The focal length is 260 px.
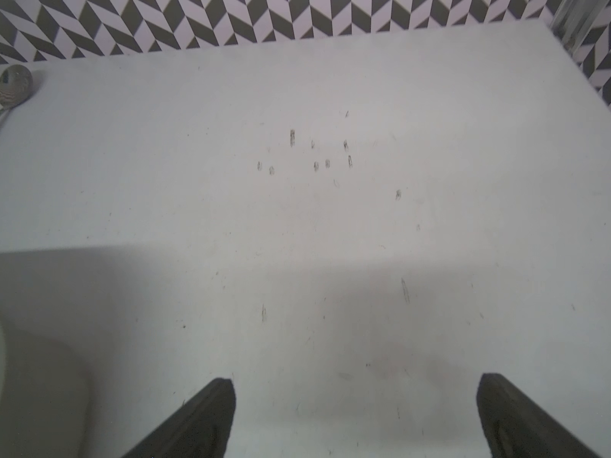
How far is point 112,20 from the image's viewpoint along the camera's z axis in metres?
0.34

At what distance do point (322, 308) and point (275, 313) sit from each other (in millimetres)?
32

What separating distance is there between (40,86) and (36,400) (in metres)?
0.35

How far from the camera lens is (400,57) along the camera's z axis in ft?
1.00

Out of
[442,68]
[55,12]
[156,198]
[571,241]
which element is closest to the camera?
[571,241]

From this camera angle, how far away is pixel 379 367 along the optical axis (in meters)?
0.15

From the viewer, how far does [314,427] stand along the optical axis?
0.14 meters

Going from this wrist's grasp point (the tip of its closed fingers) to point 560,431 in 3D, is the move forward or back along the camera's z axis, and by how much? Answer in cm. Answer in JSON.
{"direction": "back", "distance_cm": 3.7}

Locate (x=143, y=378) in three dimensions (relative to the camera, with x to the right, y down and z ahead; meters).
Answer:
(-0.100, 0.087, 0.169)

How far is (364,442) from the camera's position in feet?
0.44

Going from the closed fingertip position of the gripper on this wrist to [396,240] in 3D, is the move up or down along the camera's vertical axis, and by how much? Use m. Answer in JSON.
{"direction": "up", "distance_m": 0.045}

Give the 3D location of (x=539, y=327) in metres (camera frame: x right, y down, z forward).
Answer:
(0.150, 0.059, 0.147)

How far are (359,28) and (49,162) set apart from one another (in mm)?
373

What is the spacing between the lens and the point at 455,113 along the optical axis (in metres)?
0.25

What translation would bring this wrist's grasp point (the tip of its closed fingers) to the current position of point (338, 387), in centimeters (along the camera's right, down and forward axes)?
(0.5, 3.5, 5.8)

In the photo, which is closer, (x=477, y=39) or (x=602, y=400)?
(x=602, y=400)

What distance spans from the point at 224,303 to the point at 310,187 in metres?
0.11

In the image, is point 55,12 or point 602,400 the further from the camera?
point 55,12

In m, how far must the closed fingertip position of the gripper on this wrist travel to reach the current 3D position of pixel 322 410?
0.07

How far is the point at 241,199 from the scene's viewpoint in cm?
22.8

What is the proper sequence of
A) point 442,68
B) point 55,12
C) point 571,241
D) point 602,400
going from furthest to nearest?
1. point 55,12
2. point 442,68
3. point 571,241
4. point 602,400

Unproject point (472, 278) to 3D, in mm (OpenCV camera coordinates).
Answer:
(118, 32, 168)

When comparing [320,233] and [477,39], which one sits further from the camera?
[477,39]

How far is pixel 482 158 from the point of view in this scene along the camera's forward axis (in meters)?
0.21

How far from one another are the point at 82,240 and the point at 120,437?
14.6 cm

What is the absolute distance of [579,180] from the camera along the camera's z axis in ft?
0.63

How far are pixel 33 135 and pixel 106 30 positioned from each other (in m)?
0.15
